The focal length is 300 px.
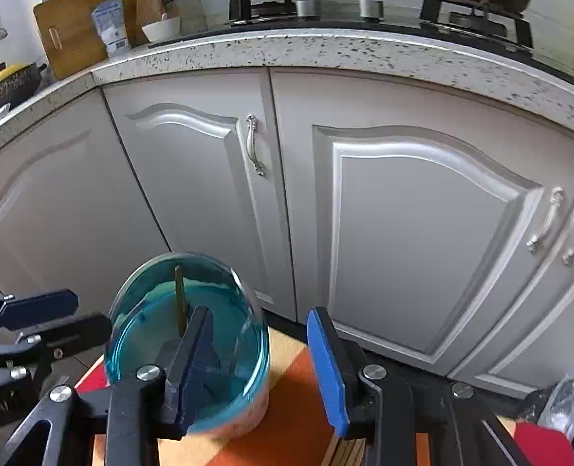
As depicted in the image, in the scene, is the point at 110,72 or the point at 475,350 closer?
the point at 110,72

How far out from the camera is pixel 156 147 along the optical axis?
1.926ft

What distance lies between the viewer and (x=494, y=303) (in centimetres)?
41.9

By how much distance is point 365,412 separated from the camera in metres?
0.066

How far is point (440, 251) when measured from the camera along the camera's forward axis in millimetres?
420

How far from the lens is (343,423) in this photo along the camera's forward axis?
0.213 ft

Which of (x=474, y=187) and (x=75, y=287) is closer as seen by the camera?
(x=474, y=187)

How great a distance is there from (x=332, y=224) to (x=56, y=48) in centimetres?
88.9

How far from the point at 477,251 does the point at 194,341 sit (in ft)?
1.410

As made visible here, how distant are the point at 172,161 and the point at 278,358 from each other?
18.75 inches

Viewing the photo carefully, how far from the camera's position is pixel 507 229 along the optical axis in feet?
1.097

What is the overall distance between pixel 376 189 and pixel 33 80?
0.966 metres

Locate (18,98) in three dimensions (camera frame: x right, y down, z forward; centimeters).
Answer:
(-73.9, -39.6, 52.4)

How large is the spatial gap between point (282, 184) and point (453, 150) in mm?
279

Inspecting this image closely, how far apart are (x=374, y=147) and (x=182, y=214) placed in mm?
520

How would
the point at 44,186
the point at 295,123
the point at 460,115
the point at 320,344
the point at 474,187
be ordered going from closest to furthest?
the point at 320,344 < the point at 460,115 < the point at 474,187 < the point at 295,123 < the point at 44,186

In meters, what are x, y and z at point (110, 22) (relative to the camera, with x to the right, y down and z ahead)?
(-0.501, -0.639, 0.610)

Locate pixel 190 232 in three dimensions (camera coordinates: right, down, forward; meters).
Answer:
(-0.256, -0.001, 0.767)

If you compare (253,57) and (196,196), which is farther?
(196,196)

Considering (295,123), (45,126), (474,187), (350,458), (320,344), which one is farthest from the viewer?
(45,126)

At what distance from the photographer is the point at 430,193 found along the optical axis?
1.214 feet

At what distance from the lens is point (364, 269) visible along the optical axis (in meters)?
0.534

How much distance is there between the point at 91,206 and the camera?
0.613m
